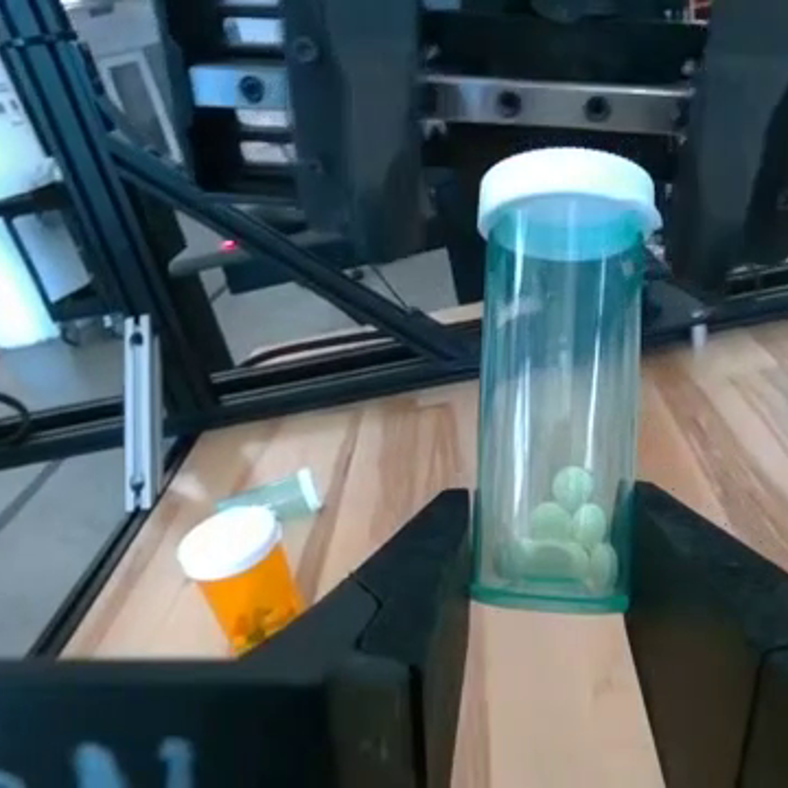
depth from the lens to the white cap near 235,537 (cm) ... 33
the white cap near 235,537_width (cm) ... 4
